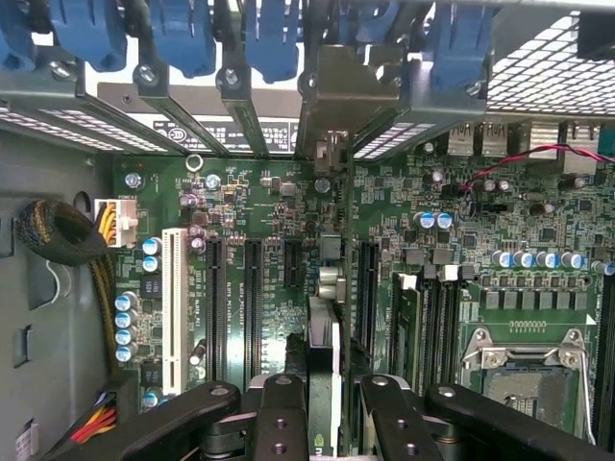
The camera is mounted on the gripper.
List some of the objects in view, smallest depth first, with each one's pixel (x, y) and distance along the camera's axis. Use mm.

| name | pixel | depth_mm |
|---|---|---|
| blue plastic latch | [182, 32] | 78 |
| blue plastic latch | [92, 31] | 78 |
| blue plastic latch | [458, 36] | 80 |
| blue plastic latch | [271, 37] | 80 |
| blue plastic latch | [375, 20] | 82 |
| blue plastic latch | [343, 25] | 85 |
| black braided cable | [57, 231] | 141 |
| red and black wire | [580, 152] | 155 |
| white power connector | [125, 224] | 183 |
| green motherboard | [497, 293] | 209 |

